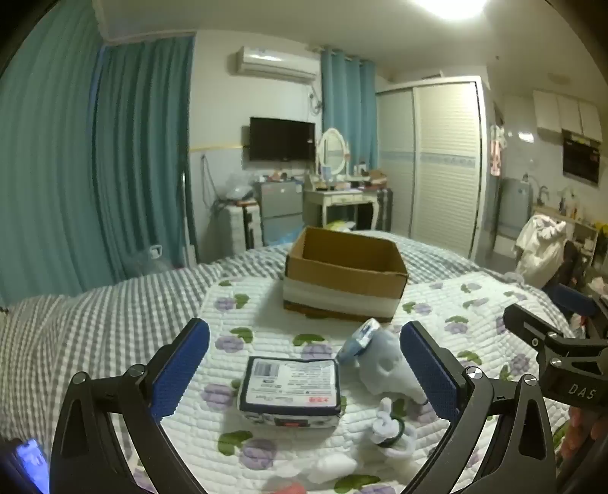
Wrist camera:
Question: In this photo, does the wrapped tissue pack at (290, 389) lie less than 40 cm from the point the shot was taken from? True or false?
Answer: True.

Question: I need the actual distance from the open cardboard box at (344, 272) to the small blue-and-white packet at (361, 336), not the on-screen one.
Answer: 11.5 cm.

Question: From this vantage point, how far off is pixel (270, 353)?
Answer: 33.0 cm.

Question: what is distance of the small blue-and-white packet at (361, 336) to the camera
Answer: 28.5 cm.

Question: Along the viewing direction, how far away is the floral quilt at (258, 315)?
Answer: 40.7 cm.

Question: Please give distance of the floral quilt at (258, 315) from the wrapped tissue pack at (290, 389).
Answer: 19.6 cm.

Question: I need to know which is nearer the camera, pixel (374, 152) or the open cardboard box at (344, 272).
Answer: The open cardboard box at (344, 272).

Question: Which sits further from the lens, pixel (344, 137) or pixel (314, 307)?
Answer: Pixel (344, 137).

